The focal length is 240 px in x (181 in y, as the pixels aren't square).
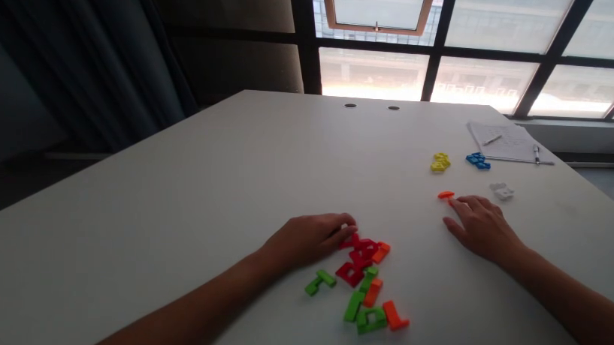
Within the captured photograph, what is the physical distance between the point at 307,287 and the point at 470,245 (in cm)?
26.3

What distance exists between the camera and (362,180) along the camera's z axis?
0.628m

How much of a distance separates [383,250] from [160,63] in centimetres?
184.5

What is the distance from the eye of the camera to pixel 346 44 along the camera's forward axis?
4.275 feet

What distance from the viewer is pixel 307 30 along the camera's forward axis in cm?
133.4

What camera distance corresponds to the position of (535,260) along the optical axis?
11.89 inches

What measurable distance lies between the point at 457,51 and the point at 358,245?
1.549m

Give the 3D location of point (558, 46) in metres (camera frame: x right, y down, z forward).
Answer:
(1.576, -1.064, 0.925)

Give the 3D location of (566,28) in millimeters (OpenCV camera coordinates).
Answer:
(1539, -1158, 825)

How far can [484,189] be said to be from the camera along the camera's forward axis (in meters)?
0.480

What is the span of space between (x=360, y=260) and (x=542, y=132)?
1.851m

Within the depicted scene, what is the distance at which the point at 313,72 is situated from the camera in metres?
1.520

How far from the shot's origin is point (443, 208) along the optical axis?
1.487 ft

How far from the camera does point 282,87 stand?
168.9 centimetres

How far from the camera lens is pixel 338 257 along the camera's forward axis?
422mm

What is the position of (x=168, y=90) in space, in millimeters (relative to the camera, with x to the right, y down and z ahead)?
(-843, -713, 1799)
